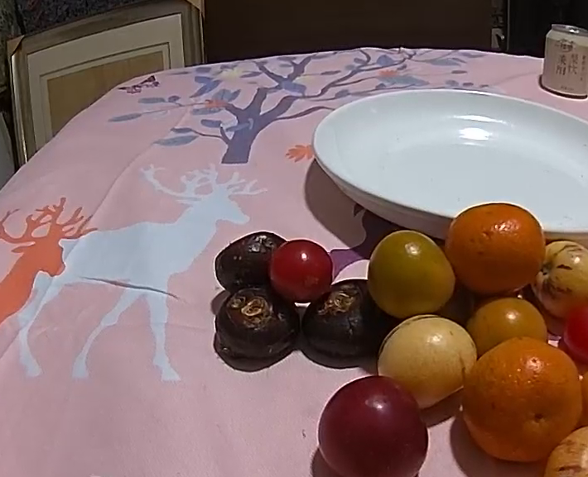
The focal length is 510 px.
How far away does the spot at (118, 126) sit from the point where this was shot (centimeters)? Approximately 55.0 cm.
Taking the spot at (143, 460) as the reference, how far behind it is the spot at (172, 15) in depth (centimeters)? Around 117.0 cm deeper.
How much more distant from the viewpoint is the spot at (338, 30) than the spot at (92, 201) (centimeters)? Close to 100.6 cm.
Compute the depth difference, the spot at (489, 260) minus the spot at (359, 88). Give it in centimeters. Just about -39.0 cm.
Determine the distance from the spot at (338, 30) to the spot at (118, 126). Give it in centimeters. They're about 101.7 cm apart.
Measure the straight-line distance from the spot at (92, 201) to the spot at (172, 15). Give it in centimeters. Best guess: 117.3 cm.
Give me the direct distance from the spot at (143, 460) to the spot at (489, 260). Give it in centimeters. That's roughly 16.9 cm.
